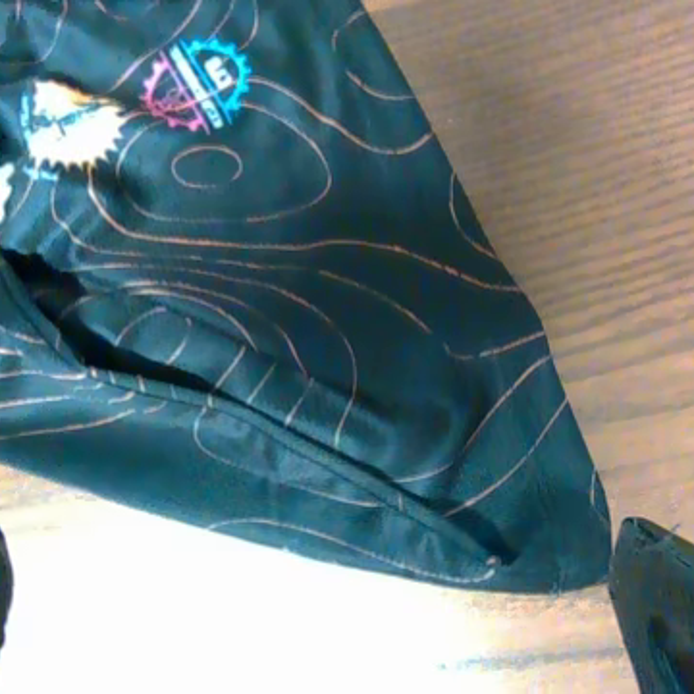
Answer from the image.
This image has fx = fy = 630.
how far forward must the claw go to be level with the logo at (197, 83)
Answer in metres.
approximately 0.177 metres
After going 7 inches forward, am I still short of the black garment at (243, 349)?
no
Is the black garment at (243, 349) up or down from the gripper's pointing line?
down
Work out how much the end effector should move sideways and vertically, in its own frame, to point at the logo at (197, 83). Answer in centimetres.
4.1 centimetres to the left; 6.3 centimetres up
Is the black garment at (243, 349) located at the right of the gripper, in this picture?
no
